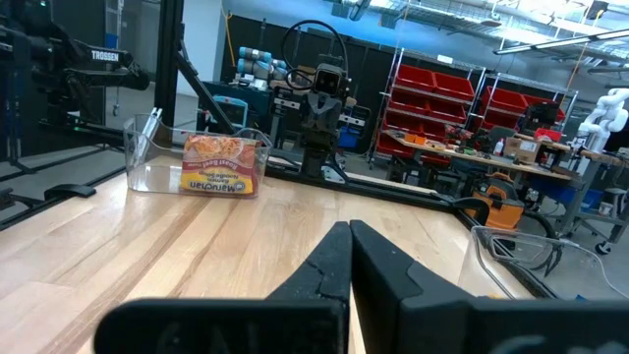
> Work out how far the surface at (434,18) is from the camera's viewpoint.
Approximately 4.64 m.
> Can you measure the surface at (434,18) to the surface at (521,278)?
Approximately 5.05 m.
> Depth comparison between the surface at (589,224) and the surface at (580,23): which is farther?
The surface at (580,23).
